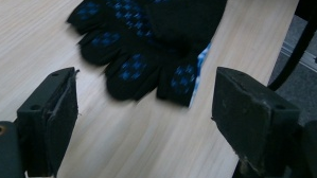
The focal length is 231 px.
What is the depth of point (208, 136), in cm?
13.1
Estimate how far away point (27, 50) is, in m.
0.137
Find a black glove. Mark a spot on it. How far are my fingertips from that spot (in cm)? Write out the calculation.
Where the fingertips would meet: at (146, 80), depth ≈ 11.4 cm
Black glove: at (152, 24), depth ≈ 14.9 cm
Forward = object depth - fingertip depth = 14.9 - 11.4 = 3.5 cm
Right of the fingertips ≈ 0.6 cm
Down from the fingertips ≈ -3.4 cm
Straight-line distance = sqrt(forward^2 + right^2 + down^2) = sqrt(3.5^2 + 0.6^2 + (-3.4)^2) = 4.9 cm
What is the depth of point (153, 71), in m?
0.135
